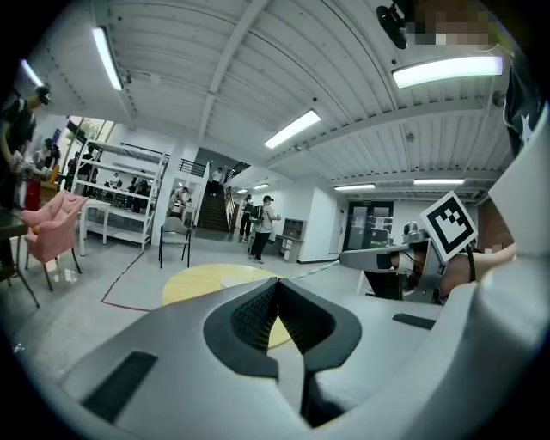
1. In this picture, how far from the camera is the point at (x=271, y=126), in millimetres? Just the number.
2369
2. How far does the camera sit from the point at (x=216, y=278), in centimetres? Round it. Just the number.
58
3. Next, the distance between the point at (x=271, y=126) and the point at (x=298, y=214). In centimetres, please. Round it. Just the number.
277
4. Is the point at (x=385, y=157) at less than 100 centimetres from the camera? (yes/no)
No
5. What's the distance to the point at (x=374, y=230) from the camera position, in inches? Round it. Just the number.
179
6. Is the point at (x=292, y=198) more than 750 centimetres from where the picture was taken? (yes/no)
No
